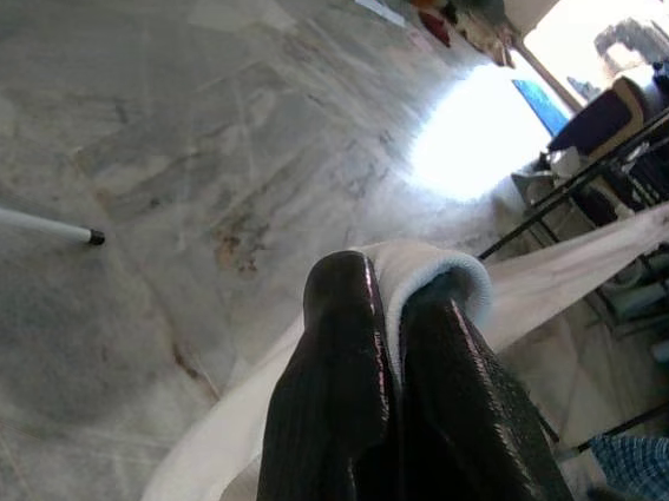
Along the viewing direction, how far away is pixel x=255, y=298? (Unit: centimetres)
103.9

How far does pixel x=57, y=363 lie from the point of view of this shot? (Unit: centimetres)
79.5

Quick sanity check: pixel x=54, y=436 more than 100 centimetres out from the camera?
no

Need the closer of pixel x=467, y=366 and pixel x=279, y=151 to the camera.
pixel x=467, y=366

Report the depth value at pixel x=230, y=169. (Unit: centimetres)
117.4

How far off is pixel x=640, y=459 from whoever took this picture? (Unit: centimetres)
111.5

